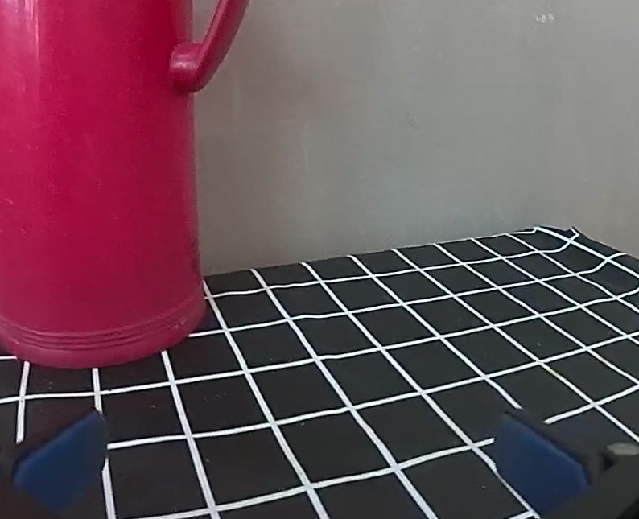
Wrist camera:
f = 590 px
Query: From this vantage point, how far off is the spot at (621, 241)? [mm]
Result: approx. 613 mm
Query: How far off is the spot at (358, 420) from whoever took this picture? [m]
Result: approx. 0.269 m
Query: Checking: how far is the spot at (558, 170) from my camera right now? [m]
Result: approx. 0.543 m
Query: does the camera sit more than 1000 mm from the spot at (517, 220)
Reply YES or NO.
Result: NO
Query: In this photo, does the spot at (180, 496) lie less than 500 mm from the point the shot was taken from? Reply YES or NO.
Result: YES
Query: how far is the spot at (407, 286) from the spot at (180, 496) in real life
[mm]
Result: approx. 239 mm
